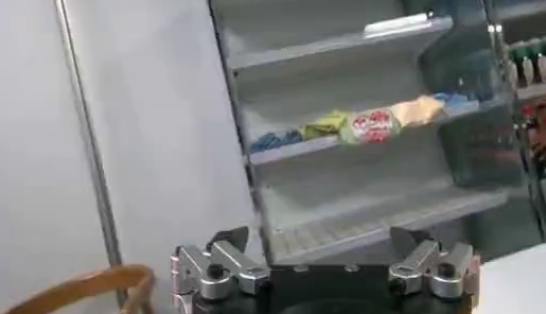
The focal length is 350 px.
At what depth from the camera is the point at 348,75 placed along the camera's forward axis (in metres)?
1.615

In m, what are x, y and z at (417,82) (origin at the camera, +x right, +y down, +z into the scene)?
(0.697, -0.361, 1.631)

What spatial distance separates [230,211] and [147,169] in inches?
17.40

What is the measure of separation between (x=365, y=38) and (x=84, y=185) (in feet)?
4.684

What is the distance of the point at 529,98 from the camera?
1256 millimetres

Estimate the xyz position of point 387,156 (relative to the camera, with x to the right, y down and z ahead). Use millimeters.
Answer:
(533, -3, 1593)

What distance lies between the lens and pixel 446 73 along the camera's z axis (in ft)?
4.721

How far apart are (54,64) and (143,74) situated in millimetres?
421

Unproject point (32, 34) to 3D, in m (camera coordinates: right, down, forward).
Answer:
(-1.142, -0.584, 1.727)

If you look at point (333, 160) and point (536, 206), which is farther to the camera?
point (333, 160)

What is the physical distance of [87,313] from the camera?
1651 mm

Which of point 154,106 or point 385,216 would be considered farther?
point 154,106

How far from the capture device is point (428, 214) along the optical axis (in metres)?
1.231

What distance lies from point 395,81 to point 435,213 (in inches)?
27.42

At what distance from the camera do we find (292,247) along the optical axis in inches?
50.69

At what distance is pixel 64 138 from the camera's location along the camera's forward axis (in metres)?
1.719

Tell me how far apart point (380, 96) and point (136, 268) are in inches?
51.77

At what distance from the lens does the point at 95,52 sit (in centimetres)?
171.9

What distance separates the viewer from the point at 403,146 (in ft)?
5.248

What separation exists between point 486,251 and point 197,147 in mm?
1405

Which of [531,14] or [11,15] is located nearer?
[531,14]
